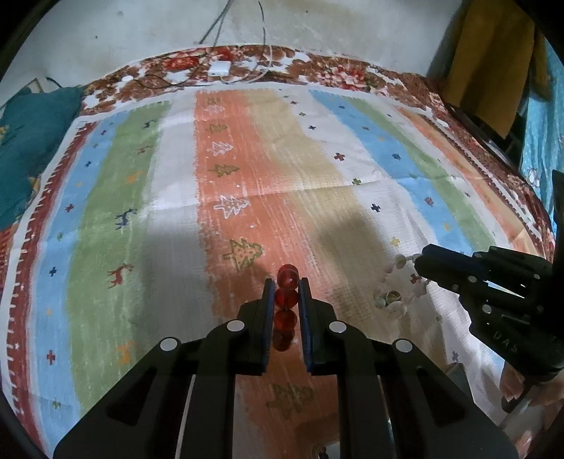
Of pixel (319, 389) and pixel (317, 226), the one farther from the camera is pixel (317, 226).
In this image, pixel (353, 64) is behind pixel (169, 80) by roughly 22.8 centimetres.
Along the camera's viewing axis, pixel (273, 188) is 28.1 centimetres out.
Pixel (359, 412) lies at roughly 4.0 centimetres from the camera.
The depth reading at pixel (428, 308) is 20.7 centimetres.
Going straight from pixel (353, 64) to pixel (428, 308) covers 98.5 centimetres.
